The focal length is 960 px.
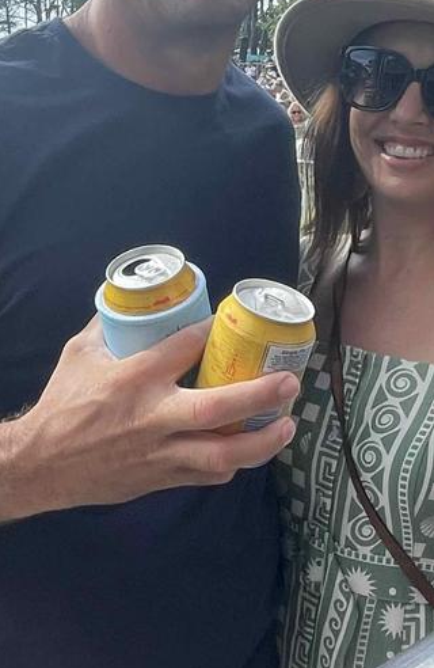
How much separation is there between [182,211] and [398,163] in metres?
0.45

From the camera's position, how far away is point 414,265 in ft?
6.16

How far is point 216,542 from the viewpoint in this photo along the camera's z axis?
5.46ft

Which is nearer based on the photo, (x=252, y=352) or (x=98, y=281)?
(x=252, y=352)

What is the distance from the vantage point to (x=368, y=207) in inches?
80.7

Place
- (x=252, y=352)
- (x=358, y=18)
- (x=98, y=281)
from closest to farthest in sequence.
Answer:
(x=252, y=352)
(x=98, y=281)
(x=358, y=18)

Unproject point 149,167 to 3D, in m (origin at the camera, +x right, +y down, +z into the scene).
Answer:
(-0.12, -0.29, 1.64)

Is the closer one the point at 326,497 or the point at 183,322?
the point at 183,322

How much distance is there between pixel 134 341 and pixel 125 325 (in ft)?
0.07

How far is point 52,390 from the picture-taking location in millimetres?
1102

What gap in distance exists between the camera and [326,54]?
2060 millimetres

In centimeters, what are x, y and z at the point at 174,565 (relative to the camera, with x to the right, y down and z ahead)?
(-7, 38, 163)

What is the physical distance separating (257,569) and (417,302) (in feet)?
1.88

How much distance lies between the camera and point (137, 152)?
164 centimetres

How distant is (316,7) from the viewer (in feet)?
6.22

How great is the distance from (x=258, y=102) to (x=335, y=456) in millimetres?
722

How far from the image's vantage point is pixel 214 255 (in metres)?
1.69

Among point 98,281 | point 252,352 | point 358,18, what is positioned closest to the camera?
point 252,352

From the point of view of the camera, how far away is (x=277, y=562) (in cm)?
185

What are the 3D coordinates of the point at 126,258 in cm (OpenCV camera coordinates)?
(-10, -9, 112)

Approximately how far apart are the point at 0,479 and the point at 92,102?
2.38ft

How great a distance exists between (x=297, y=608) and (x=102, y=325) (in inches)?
38.5

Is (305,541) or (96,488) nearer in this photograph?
(96,488)
